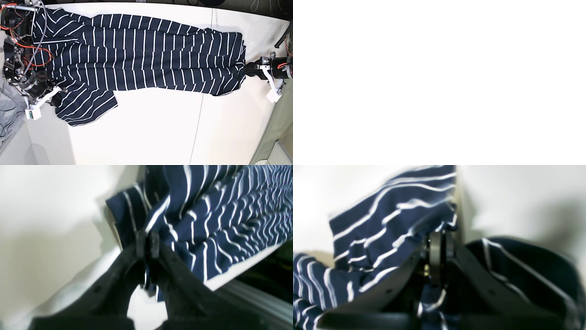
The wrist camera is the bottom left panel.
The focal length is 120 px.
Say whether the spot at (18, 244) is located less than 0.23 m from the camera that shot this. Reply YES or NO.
YES

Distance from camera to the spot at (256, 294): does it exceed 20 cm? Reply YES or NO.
YES

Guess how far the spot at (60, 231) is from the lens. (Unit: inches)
~4.7 in

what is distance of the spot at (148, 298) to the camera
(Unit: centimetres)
~18.3 cm

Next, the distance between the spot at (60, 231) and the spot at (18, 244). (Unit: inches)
~1.4 in

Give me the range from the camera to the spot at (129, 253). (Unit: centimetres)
~8.9 cm

